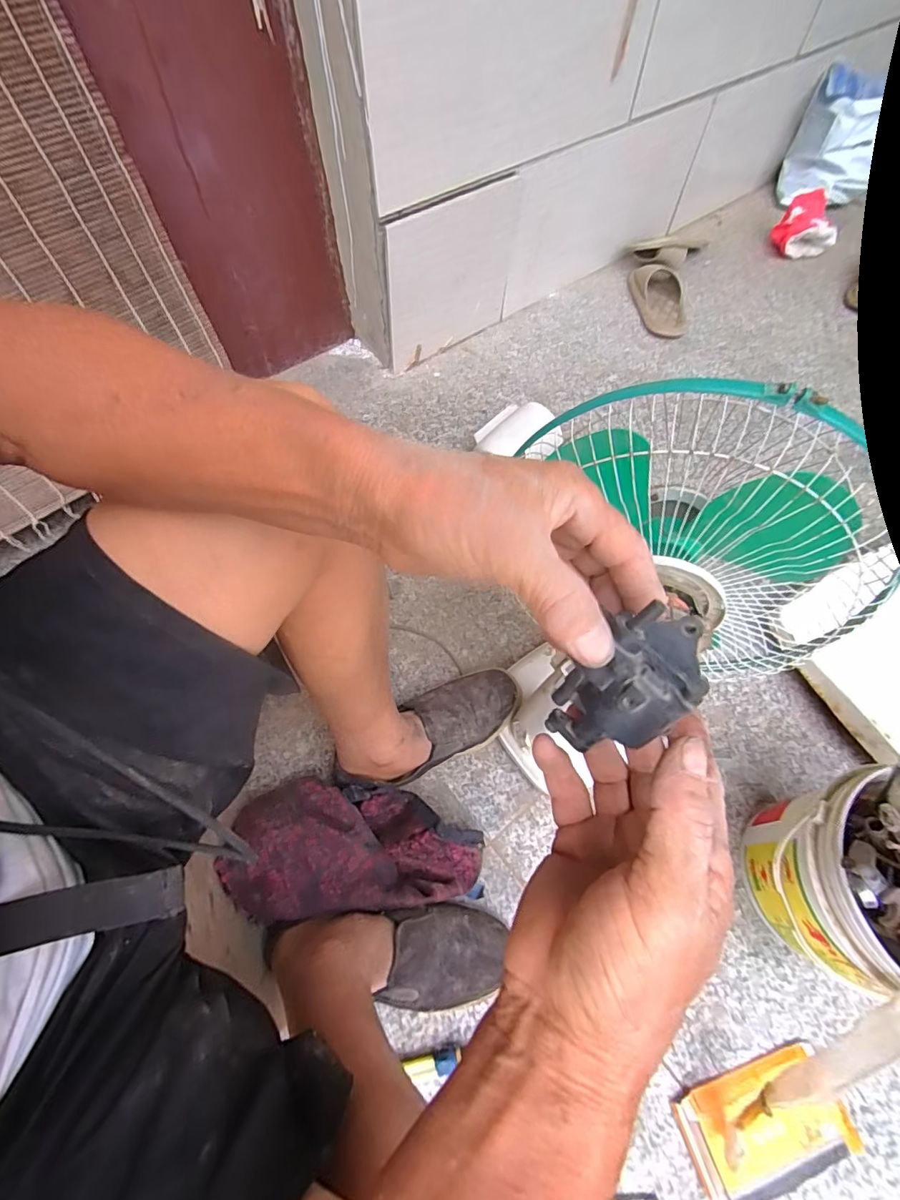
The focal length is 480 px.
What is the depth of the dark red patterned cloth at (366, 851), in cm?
54.5
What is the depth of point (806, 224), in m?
1.12
